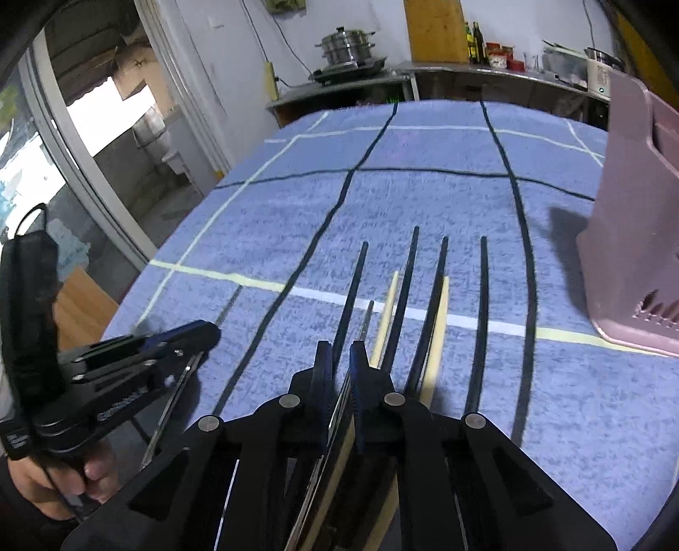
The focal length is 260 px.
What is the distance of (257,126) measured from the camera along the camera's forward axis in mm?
1087

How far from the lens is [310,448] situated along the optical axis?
65 mm

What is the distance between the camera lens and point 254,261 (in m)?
0.21

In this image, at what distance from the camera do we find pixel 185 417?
0.14m

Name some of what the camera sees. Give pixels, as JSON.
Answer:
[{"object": "pink utensil basket", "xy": [637, 237]}]

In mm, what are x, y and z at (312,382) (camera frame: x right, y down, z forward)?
(-9, 35, 89)

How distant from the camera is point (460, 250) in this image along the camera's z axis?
0.16m

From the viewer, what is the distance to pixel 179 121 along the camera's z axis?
4.090 ft

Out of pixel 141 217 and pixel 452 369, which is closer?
pixel 452 369

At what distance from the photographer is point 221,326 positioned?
0.591ft

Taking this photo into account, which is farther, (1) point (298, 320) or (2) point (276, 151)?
(2) point (276, 151)

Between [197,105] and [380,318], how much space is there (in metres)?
1.28

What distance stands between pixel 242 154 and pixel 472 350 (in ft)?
4.25

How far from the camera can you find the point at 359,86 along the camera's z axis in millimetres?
890

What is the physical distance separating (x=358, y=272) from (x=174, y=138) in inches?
79.02

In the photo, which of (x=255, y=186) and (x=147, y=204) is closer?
(x=255, y=186)

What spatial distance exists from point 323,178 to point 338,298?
166 millimetres

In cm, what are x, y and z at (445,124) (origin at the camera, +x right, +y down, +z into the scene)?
(15.7, -23.4, 30.4)
